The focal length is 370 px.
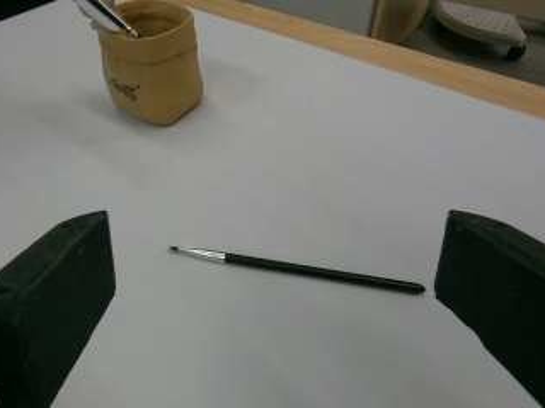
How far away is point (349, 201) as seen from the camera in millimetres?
259

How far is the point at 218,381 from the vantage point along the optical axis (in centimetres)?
17.8

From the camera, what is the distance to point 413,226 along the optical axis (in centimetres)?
24.5

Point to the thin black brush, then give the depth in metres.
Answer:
(295, 267), 0.219 metres

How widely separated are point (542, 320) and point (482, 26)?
1.859m

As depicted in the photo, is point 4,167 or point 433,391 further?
point 4,167

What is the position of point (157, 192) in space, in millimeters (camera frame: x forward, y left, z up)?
(259, 82, 8)

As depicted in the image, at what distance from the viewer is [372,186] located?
0.269 meters

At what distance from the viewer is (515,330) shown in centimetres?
7.6

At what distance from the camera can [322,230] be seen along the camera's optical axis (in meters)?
0.242

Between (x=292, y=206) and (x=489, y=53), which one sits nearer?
(x=292, y=206)

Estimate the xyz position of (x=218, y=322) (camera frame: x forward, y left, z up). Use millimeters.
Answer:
(198, 29, -64)

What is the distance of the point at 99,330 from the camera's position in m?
0.191

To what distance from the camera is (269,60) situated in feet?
1.268

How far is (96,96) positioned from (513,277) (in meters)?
0.360

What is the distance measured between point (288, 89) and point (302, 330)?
9.15 inches

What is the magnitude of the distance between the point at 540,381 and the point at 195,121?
0.288m

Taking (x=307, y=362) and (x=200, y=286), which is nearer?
(x=307, y=362)
